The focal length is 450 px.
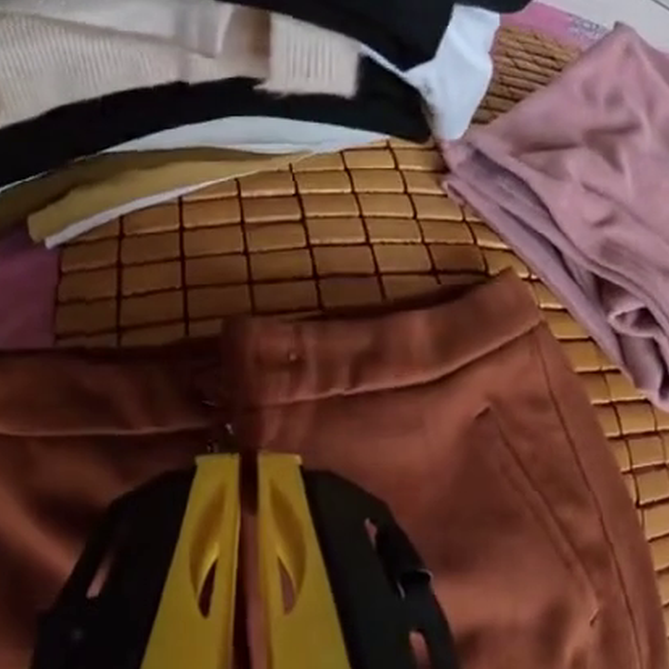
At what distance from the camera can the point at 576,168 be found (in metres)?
0.292

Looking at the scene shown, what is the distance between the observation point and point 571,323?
0.924 feet

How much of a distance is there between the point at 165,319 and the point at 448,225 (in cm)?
18.7

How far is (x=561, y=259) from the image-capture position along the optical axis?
29.2 cm

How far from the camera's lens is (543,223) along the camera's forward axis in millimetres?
290

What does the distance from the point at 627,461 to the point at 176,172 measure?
320 millimetres

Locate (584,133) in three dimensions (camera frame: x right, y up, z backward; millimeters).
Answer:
(196, 164, -324)

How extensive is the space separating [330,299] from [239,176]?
109 mm

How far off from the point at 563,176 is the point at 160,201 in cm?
26.0

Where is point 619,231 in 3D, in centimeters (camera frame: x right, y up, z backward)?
(19.2, 7.8, -28.3)

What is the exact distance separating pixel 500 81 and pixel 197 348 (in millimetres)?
365

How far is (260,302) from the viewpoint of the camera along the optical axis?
251 mm

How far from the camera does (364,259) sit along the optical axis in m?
0.274

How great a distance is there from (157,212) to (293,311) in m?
0.111

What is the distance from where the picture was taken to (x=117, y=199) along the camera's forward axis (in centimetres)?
25.4

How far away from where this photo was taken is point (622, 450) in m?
0.245

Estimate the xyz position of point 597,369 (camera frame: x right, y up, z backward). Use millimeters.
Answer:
(167, -13, -270)

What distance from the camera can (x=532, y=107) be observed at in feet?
1.077
